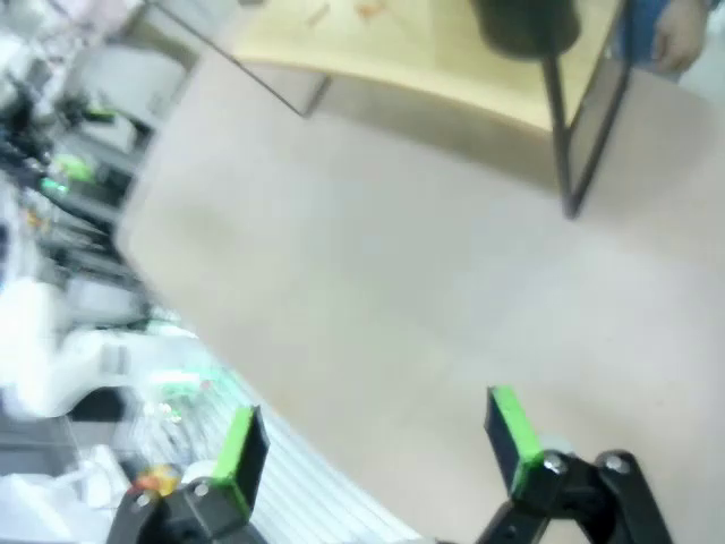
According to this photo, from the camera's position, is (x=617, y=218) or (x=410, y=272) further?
(x=410, y=272)

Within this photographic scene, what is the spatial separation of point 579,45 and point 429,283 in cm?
28.5

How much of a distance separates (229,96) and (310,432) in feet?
2.001

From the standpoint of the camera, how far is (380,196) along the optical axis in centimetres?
49.3

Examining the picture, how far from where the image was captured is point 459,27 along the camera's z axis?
11.09 inches

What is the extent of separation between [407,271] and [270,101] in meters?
0.396

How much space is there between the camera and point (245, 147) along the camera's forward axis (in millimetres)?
645

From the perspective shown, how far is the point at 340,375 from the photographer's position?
0.483 meters

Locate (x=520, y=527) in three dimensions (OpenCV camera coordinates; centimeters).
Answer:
(3.7, 5.8, 7.9)

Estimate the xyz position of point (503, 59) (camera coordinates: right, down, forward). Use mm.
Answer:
(103, -163, 259)

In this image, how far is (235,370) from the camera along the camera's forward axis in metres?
0.577

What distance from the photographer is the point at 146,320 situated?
2096mm

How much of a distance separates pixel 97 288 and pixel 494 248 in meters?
2.201

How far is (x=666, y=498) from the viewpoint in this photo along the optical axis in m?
0.271

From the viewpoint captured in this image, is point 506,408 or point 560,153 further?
point 560,153

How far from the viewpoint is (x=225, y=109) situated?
2.287 feet

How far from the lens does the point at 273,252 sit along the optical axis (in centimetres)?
57.0

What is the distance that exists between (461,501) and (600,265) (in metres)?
0.279

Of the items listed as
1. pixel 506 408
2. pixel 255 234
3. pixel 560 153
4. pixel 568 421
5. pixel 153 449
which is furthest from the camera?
pixel 153 449

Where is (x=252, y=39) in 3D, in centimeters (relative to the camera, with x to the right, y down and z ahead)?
(-13.4, -29.0, 42.1)

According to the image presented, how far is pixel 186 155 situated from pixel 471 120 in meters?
0.571

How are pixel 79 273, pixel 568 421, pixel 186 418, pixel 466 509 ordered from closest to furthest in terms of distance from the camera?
pixel 568 421
pixel 466 509
pixel 186 418
pixel 79 273
